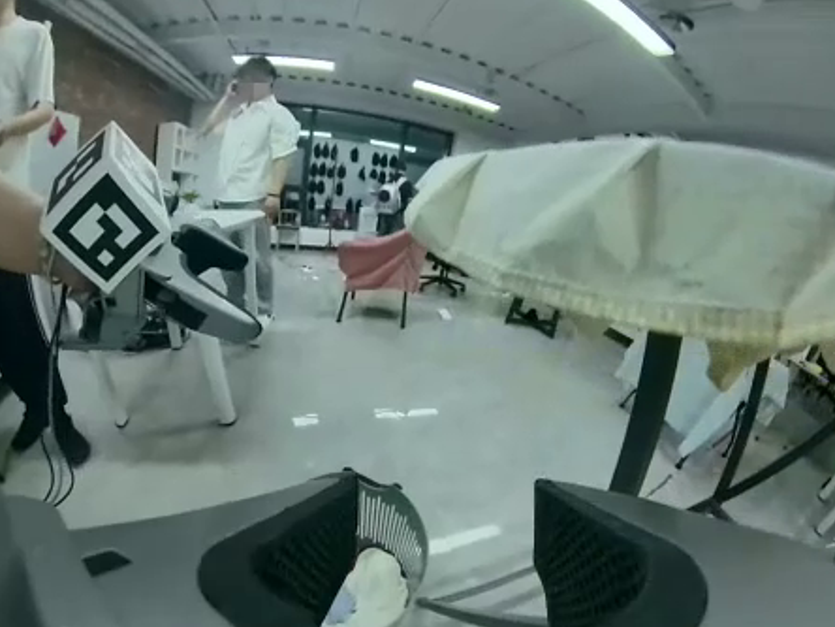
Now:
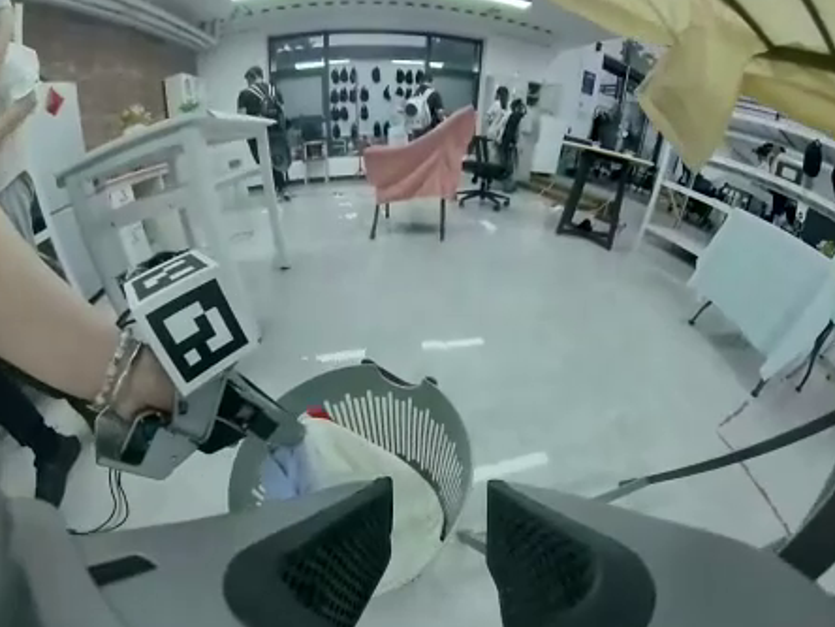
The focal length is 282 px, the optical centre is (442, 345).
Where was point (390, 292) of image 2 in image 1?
[355, 382]
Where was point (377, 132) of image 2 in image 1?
[349, 209]
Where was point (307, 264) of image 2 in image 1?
[276, 343]
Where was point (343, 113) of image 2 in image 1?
[319, 187]
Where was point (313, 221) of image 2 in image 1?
[282, 296]
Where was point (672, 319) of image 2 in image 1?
[604, 403]
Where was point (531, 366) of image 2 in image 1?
[477, 456]
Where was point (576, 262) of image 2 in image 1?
[522, 350]
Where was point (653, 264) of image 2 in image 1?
[590, 353]
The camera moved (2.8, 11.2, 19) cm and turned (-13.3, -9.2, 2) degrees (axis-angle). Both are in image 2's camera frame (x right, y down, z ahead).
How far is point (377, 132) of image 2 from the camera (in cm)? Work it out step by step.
In image 1: (349, 209)
Lens distortion: too large to triangulate
Depth ≈ 413.7 cm
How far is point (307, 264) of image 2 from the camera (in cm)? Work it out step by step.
In image 1: (276, 343)
Lens distortion: too large to triangulate
Depth ≈ 155.9 cm
